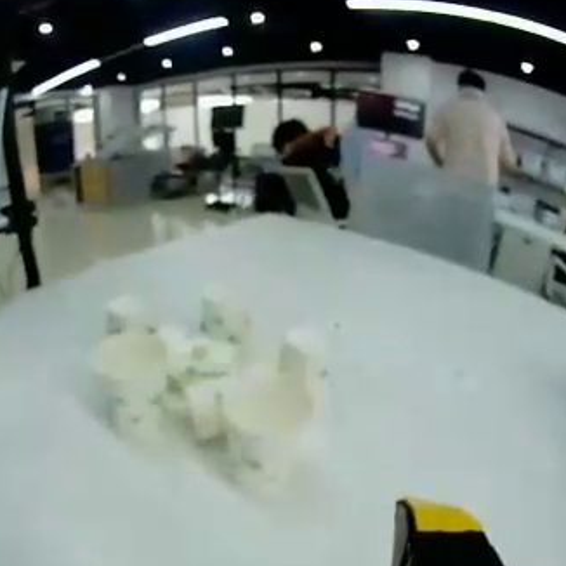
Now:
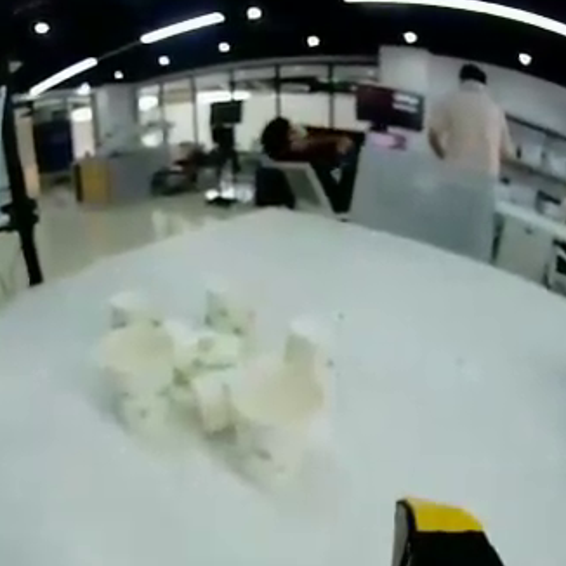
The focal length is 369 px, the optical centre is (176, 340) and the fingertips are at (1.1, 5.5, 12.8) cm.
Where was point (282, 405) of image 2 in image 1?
[274, 415]
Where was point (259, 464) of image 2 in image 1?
[250, 473]
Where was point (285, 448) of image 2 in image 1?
[275, 458]
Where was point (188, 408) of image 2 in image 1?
[181, 416]
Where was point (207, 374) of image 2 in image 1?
[201, 381]
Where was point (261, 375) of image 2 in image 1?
[254, 384]
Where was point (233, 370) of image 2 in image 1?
[227, 378]
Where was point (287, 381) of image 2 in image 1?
[279, 390]
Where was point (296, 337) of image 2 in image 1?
[289, 347]
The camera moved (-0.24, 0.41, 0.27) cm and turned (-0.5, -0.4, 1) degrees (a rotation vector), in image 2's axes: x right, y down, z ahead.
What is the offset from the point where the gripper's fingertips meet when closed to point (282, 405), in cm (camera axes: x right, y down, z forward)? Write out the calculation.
In image 1: (274, 415)
Lens distortion: small
With the camera's turn undone = (274, 415) rotated by (0.5, 0.4, -1) degrees = (278, 410)
Parallax in y = 410 - 405 = 5 px, too small to triangulate
Depth by eye ~ 25.5 cm
Right of the camera ~ 7.6 cm
Down from the camera ~ 4.7 cm
Offset = (right, down, depth) - fingertips = (7.6, 4.7, 25.5) - (1.1, 5.5, 12.8) = (6.5, -0.8, 12.7) cm
Between the fingers? no
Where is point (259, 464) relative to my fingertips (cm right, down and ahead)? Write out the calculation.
In image 1: (250, 473)
Lens distortion: small
With the camera's turn undone = (250, 473) rotated by (0.5, 0.4, -1) degrees = (255, 468)
Parallax in x = 255 - 259 = -4 px, too small to triangulate
Depth by eye ~ 27.3 cm
Right of the camera ~ 6.5 cm
Down from the camera ~ 9.7 cm
Offset = (right, down, depth) - fingertips = (6.5, 9.7, 27.3) - (1.1, 5.5, 12.8) = (5.4, 4.2, 14.5) cm
Between the fingers? no
